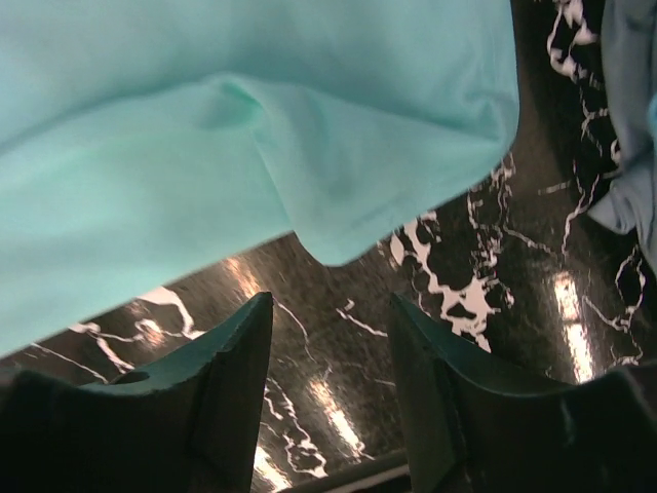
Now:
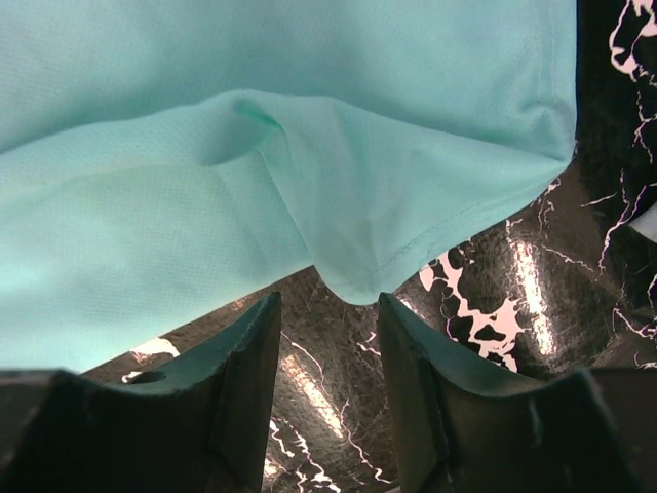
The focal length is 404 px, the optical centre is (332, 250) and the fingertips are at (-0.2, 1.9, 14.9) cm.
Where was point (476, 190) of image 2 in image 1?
[427, 165]
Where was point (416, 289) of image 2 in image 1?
[388, 261]
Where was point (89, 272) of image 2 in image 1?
[115, 225]
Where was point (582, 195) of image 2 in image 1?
[538, 183]
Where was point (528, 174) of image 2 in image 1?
[469, 152]
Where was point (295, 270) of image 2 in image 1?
[279, 235]
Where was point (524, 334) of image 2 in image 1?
[494, 315]
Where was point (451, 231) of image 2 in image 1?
[410, 204]
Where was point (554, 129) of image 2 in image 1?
[495, 117]
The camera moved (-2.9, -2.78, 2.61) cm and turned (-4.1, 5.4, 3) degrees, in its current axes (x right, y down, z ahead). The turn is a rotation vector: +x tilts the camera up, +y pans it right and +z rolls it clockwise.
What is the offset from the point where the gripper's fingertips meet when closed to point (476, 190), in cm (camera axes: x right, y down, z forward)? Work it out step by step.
Match in image 1: (427, 165)
Lens distortion: small
Corrected for the turn = (427, 165) rotated by (4.1, -5.4, -3) degrees = (384, 132)
Shift in x = 384 - 476 = -92 px
Pixels from centre = 384 - 332 = 52 px
Depth = (focal length * move right - pixels from centre * move ahead) / shift = (404 * (-2.9) - 52 * 2.61) / (-92) = (-1171.6 - 135.72) / (-92) = -1307.32 / (-92) = 14.2 cm
Right of the camera = (x - centre x) * depth / focal length = (476 - 332) * 14.2 / 404 = 5.1 cm
Down from the camera = (y - centre y) * depth / focal length = (190 - 250) * 14.2 / 404 = -2.1 cm
From the fingertips = (right, down, depth) - fingertips = (5.1, -2.1, 14.2) - (-0.2, 1.9, 14.9) = (5.3, -4.0, -0.7) cm
Is that point where the fingertips would close? no
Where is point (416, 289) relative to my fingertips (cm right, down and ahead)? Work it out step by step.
Match in image 1: (388, 261)
Lens distortion: small
Corrected for the turn = (388, 261) rotated by (4.1, -5.4, -3) degrees = (349, 230)
Shift in x = 349 - 416 = -67 px
Pixels from centre = 349 - 332 = 17 px
Depth = (focal length * move right - pixels from centre * move ahead) / shift = (404 * (-2.9) - 17 * 2.61) / (-67) = (-1171.6 - 44.37) / (-67) = -1215.97 / (-67) = 18.1 cm
Right of the camera = (x - centre x) * depth / focal length = (416 - 332) * 18.1 / 404 = 3.8 cm
Down from the camera = (y - centre y) * depth / focal length = (289 - 250) * 18.1 / 404 = 1.7 cm
From the fingertips = (right, down, depth) - fingertips = (3.8, 1.7, 18.1) - (-0.2, 1.9, 14.9) = (4.0, -0.2, 3.2) cm
Is that point where the fingertips would close? no
